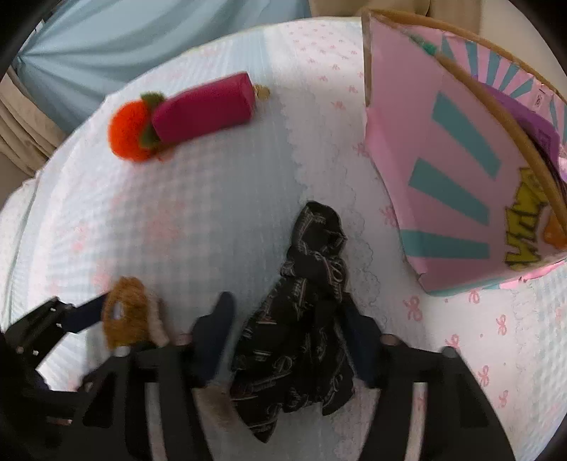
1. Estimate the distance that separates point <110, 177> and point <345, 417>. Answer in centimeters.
34.1 cm
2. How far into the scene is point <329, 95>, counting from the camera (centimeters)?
17.7 cm
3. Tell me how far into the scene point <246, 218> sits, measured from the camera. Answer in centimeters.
14.4 cm
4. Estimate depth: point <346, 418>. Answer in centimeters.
8.7 cm
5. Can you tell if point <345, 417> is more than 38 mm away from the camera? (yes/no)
yes
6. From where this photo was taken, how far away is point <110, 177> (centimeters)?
21.2 cm
